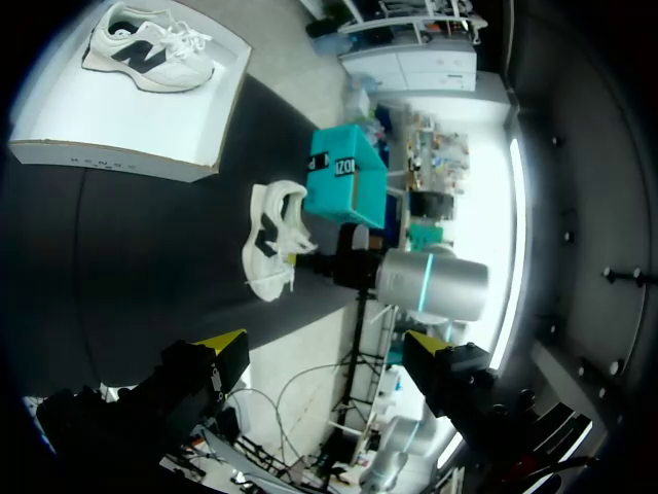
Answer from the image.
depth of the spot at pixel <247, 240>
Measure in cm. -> 48.2 centimetres.
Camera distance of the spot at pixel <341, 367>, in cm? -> 327.5 centimetres from the camera.
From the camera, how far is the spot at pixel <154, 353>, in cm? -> Looks like 27.7 centimetres.
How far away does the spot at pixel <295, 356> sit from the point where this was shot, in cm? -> Somewhere near 204.0 centimetres.
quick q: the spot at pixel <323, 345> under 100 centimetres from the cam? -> No.
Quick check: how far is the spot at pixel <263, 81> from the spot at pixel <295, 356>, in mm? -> Close to 2523 millimetres.
